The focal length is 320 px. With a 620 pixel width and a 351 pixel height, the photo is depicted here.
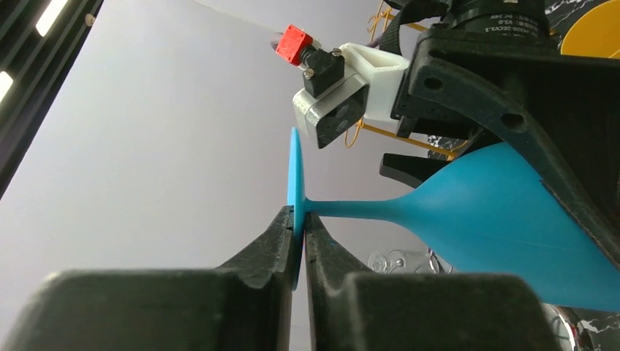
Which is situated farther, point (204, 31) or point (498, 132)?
point (204, 31)

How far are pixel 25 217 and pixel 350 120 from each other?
73.5cm

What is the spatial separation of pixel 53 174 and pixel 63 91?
8.12 inches

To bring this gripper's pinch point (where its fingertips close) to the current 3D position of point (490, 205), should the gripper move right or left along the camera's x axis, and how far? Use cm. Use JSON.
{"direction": "right", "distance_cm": 8.0}

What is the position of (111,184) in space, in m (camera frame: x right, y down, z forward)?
(-0.423, 0.013, 0.688)

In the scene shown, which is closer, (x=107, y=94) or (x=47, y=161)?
(x=47, y=161)

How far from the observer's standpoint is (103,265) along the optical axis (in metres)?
0.632

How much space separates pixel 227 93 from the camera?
2.751 feet

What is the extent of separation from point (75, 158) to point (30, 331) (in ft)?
2.663

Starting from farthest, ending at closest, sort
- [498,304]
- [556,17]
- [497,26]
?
[556,17] > [497,26] > [498,304]

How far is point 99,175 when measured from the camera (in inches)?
27.08

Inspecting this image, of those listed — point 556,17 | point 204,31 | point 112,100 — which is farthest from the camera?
point 204,31

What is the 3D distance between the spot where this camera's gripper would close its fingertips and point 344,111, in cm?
7.3

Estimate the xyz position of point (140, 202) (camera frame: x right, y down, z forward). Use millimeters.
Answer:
(-362, 52, 692)

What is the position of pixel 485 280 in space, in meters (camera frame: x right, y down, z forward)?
(0.019, 0.011, 0.033)

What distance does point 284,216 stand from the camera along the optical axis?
129 mm

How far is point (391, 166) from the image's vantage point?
8.90 inches

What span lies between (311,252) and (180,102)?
0.796 metres

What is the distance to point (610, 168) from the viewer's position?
0.368 feet

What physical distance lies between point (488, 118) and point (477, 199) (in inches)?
1.34

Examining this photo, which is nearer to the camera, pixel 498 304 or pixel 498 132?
pixel 498 304

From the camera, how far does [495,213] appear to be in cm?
13.0

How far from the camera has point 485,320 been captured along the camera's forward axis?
0.100ft

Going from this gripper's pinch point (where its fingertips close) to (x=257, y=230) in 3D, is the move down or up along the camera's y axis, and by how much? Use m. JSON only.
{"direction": "down", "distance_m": 0.104}

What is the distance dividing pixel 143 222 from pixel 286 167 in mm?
353

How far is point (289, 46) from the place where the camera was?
0.186 metres

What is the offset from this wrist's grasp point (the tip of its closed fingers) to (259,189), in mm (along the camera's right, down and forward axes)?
(-108, 10, 626)
